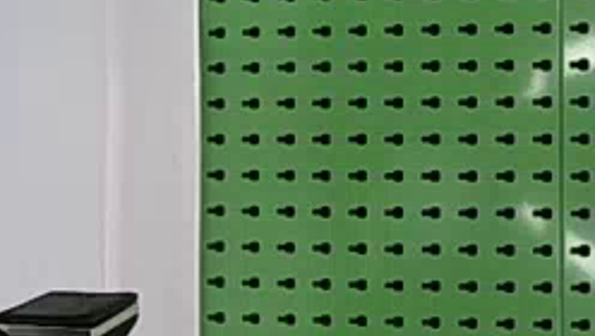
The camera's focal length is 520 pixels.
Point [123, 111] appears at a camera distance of 25.1 in.
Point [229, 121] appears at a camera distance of 29.1 in.
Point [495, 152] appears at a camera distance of 26.0 in.
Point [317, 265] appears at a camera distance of 28.4 in.
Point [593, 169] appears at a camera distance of 24.9 in.
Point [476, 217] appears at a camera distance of 26.5 in.
